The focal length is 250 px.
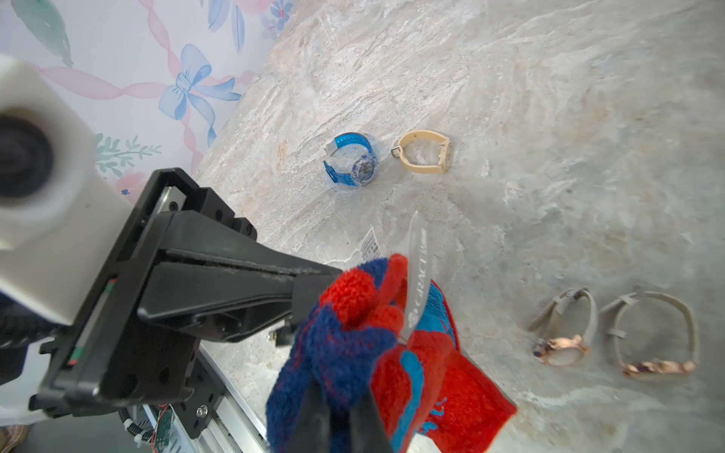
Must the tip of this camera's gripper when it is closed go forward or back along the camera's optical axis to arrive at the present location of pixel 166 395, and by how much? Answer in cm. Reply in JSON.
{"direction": "forward", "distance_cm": 2.2}

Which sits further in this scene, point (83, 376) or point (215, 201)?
point (215, 201)

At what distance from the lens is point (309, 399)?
0.231 feet

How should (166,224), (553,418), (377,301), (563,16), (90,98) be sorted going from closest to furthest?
(377,301) < (166,224) < (553,418) < (563,16) < (90,98)

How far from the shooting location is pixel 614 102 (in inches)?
10.53

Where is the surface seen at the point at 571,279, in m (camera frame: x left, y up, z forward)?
(-0.209, -0.046, 0.235)

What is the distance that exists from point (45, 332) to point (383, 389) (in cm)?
13.5

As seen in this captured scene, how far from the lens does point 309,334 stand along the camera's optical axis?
7.8cm

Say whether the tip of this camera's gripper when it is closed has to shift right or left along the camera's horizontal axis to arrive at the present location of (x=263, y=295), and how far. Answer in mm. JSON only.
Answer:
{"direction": "left", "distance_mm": 36}

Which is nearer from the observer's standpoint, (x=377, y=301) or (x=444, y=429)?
(x=377, y=301)

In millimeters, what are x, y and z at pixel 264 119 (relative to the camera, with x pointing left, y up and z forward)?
(161, 196, 499)

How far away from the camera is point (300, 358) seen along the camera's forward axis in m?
0.077

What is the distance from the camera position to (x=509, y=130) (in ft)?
0.992

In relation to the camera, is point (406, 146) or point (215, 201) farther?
point (406, 146)

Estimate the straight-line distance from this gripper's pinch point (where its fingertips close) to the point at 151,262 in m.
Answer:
0.091

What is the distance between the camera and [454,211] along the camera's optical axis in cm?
29.8

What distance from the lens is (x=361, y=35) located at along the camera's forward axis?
18.35 inches

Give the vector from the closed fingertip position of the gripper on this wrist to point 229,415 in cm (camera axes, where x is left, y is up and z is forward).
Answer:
(15.1, -17.6, 23.1)

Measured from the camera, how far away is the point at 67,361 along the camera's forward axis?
93mm

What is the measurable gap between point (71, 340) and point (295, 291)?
0.086 m

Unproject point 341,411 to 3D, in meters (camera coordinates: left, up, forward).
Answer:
(0.001, -0.045, 0.066)

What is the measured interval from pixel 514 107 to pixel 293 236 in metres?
0.329

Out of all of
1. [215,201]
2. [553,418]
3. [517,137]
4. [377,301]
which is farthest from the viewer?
[517,137]

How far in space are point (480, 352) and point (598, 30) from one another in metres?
0.372

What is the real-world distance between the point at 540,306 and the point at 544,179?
12.6 centimetres

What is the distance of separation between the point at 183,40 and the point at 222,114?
14.5 centimetres

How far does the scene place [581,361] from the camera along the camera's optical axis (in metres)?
0.216
